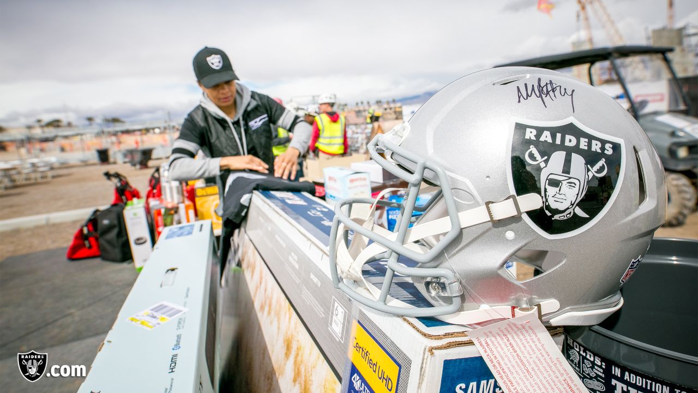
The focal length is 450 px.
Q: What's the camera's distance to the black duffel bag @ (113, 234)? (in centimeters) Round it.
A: 321
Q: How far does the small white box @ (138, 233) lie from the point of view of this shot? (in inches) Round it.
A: 122
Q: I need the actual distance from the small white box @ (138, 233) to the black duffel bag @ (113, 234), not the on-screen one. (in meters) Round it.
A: 0.26
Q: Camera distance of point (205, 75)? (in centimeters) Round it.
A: 179
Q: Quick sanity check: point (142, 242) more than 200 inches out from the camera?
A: no
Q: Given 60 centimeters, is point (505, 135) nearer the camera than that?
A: no
